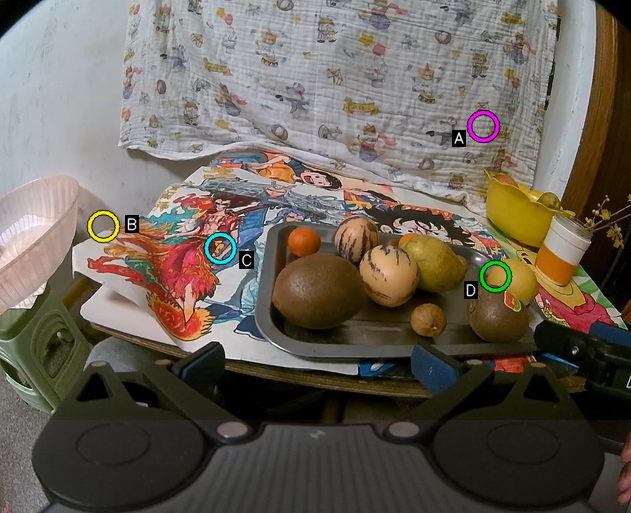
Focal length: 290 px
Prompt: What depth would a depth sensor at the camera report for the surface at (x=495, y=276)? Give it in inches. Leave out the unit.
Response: 10.9

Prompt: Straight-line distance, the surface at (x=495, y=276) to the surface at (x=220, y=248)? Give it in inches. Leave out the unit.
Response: 11.7

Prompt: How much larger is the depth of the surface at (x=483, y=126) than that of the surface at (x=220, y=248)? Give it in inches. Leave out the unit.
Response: 7.6

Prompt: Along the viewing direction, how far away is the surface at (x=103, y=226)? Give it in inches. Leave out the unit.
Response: 28.7

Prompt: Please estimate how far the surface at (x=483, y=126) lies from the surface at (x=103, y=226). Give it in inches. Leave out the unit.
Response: 41.9

